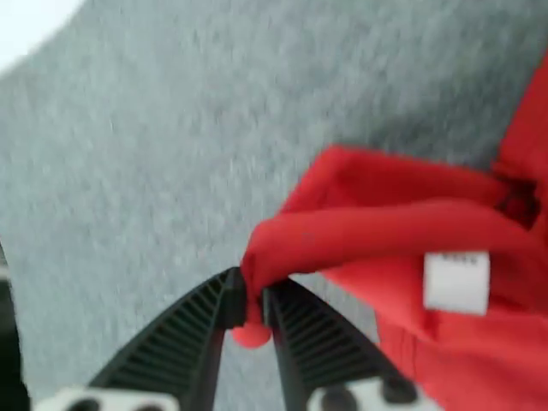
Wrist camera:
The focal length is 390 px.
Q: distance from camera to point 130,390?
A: 0.077 meters
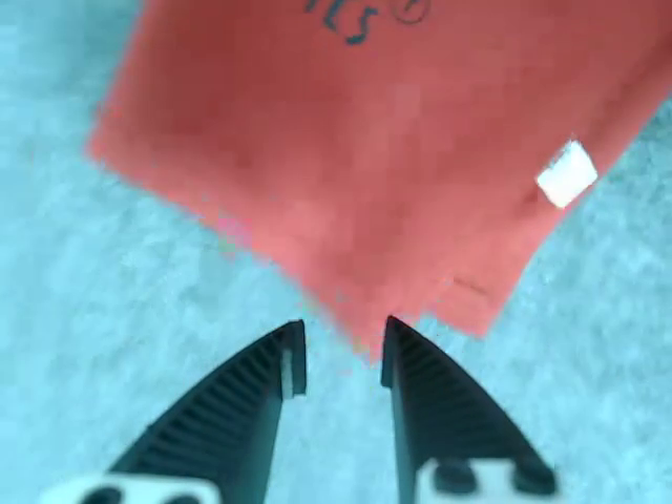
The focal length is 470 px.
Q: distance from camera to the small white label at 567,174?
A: 0.169 meters
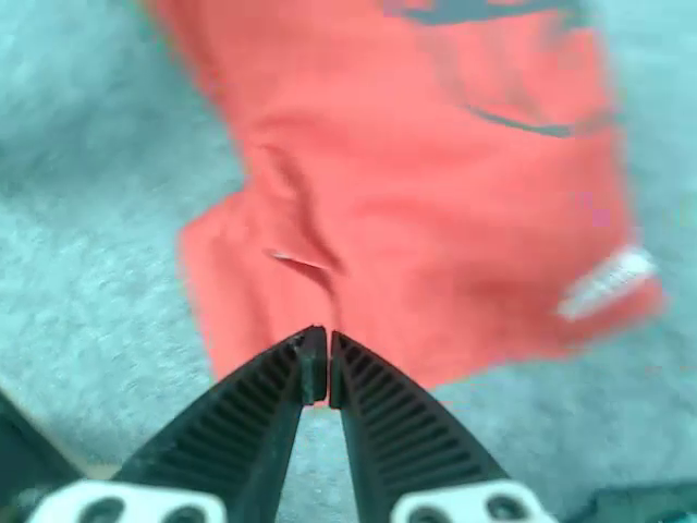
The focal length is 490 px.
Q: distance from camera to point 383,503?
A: 0.077 meters
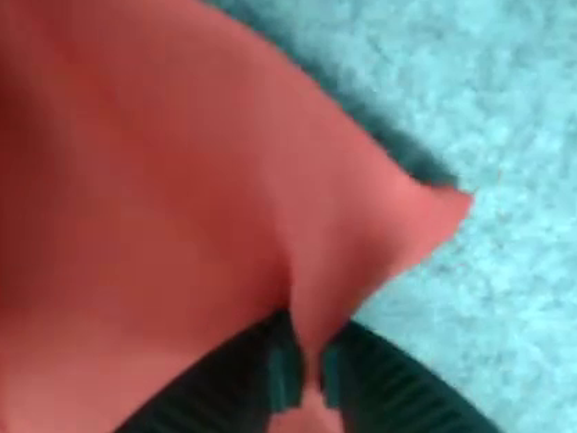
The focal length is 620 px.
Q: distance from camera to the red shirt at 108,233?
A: 0.110 meters
